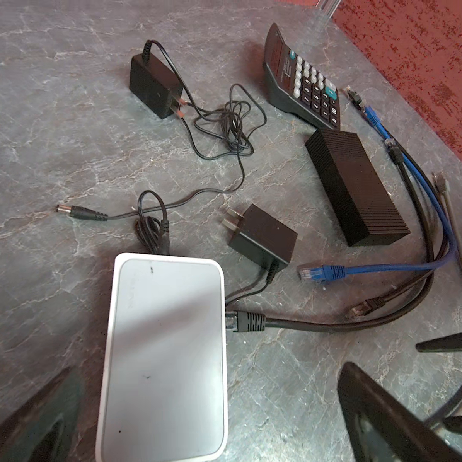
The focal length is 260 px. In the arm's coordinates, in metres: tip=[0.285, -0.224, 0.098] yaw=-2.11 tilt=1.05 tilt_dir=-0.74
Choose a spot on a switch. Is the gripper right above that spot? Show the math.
Switch: at (162, 362)
Where the gripper would land: (171, 388)
Gap right in the picture ≈ -0.006 m
Gap up in the picture ≈ 0.013 m
Picture right, in the arm's axes = (cos(yaw), sin(yaw)) = (cos(-2.11), sin(-2.11)) = (-0.513, -0.858)
Picture up, in the arm's axes = (-sin(yaw), cos(yaw)) = (0.858, -0.513)
Move = gap right × picture right + gap up × picture up = -0.006 × (-0.513, -0.858) + 0.013 × (0.858, -0.513) = (0.014, -0.002) m
Target = tip + move = (0.285, -0.224) + (0.014, -0.002) = (0.299, -0.226) m
Length of the move = √(0.014² + (-0.002)²) = 0.014 m
Lined up (within 0.02 m)? 0.014 < 0.02, so yes
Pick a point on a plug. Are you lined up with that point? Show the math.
Plug: at (246, 322)
Where the gripper would land: (171, 388)
Gap right in the picture ≈ 0.049 m
Gap up in the picture ≈ 0.037 m
Picture right, in the arm's axes = (cos(yaw), sin(yaw)) = (cos(-2.11), sin(-2.11)) = (-0.513, -0.858)
Picture up, in the arm's axes = (-sin(yaw), cos(yaw)) = (0.858, -0.513)
Move = gap right × picture right + gap up × picture up = 0.049 × (-0.513, -0.858) + 0.037 × (0.858, -0.513) = (0.007, -0.061) m
Target = tip + move = (0.285, -0.224) + (0.007, -0.061) = (0.292, -0.285) m
Length of the move = √(0.007² + (-0.061)²) = 0.061 m
Lined up (within 0.02 m)? 0.061 ≥ 0.02, so no
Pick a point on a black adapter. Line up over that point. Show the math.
Black adapter: at (263, 237)
Where the gripper would land: (171, 388)
Gap right in the picture ≈ 0.070 m
Gap up in the picture ≈ 0.103 m
Picture right, in the arm's axes = (cos(yaw), sin(yaw)) = (cos(-2.11), sin(-2.11)) = (-0.513, -0.858)
Picture up, in the arm's axes = (-sin(yaw), cos(yaw)) = (0.858, -0.513)
Move = gap right × picture right + gap up × picture up = 0.070 × (-0.513, -0.858) + 0.103 × (0.858, -0.513) = (0.052, -0.113) m
Target = tip + move = (0.285, -0.224) + (0.052, -0.113) = (0.337, -0.337) m
Length of the move = √(0.052² + (-0.113)²) = 0.124 m
Lined up before the move (within 0.02 m)? 0.124 ≥ 0.02, so no
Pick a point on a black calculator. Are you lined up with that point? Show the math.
Black calculator: at (304, 84)
Where the gripper would land: (171, 388)
Gap right in the picture ≈ 0.164 m
Gap up in the picture ≈ 0.349 m
Picture right, in the arm's axes = (cos(yaw), sin(yaw)) = (cos(-2.11), sin(-2.11)) = (-0.513, -0.858)
Picture up, in the arm's axes = (-sin(yaw), cos(yaw)) = (0.858, -0.513)
Move = gap right × picture right + gap up × picture up = 0.164 × (-0.513, -0.858) + 0.349 × (0.858, -0.513) = (0.215, -0.320) m
Target = tip + move = (0.285, -0.224) + (0.215, -0.320) = (0.500, -0.544) m
Length of the move = √(0.215² + (-0.320)²) = 0.386 m
Lined up (within 0.02 m)? 0.386 ≥ 0.02, so no
